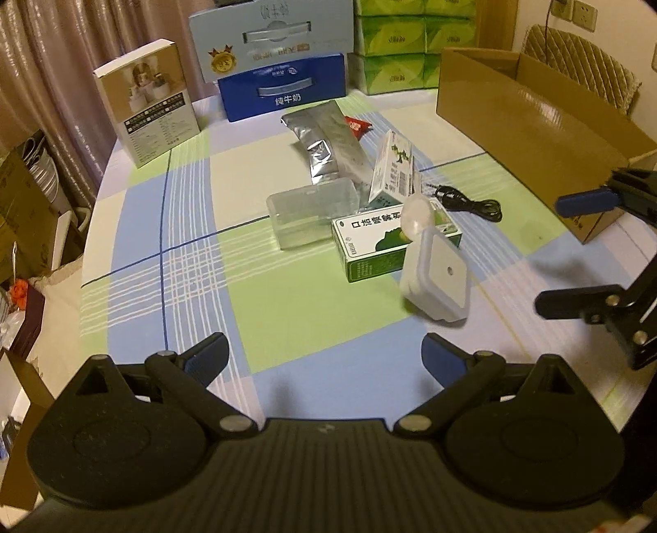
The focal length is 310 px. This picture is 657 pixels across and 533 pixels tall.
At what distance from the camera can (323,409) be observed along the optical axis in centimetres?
21.2

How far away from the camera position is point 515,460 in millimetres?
42

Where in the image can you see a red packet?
(356,125)

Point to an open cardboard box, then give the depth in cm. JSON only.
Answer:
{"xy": [530, 131], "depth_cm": 30.1}

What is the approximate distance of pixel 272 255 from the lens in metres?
0.310

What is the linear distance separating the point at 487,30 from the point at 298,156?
2.883 feet

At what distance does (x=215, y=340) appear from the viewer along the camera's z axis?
0.433ft

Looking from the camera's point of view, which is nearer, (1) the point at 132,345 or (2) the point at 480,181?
(1) the point at 132,345

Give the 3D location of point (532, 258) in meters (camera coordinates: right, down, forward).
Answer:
(0.226, -0.004, 0.281)

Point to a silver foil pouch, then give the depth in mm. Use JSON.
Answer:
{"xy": [329, 140], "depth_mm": 334}

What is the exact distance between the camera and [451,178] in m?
0.368

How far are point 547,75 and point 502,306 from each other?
0.475 metres

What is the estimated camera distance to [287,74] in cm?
46.4

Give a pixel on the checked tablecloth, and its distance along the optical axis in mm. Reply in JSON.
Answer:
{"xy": [173, 263], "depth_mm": 312}

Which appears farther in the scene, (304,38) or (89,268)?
(304,38)

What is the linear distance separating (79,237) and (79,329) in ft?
3.777

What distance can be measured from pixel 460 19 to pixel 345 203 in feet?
1.692

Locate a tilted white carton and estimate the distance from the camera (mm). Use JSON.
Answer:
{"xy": [392, 168], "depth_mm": 325}

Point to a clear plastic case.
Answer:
(312,209)

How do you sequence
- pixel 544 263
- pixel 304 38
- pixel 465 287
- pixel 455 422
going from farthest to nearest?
1. pixel 304 38
2. pixel 544 263
3. pixel 465 287
4. pixel 455 422

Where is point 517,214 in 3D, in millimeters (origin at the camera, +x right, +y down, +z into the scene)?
(236, -58, 323)

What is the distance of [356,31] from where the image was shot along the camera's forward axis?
441 millimetres

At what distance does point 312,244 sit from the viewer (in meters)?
0.314
